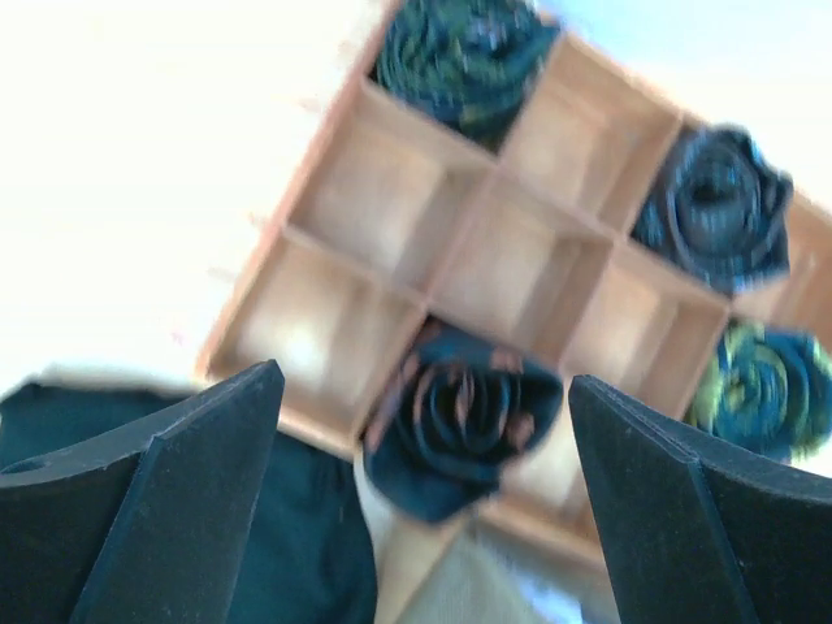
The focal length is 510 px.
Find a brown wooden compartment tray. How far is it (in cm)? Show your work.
Location: (403, 224)
Edges: (305, 162), (696, 384)
Span in the image = √((696 − 305)² + (384 − 162)²) = 450 px
Physical span ≈ 26.9 cm
Depth = focal length × physical span ÷ span in the image = 510 × 26.9 ÷ 450 = 30.5 cm
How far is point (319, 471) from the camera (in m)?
0.28
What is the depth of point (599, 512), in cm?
12.3
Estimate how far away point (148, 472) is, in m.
0.08
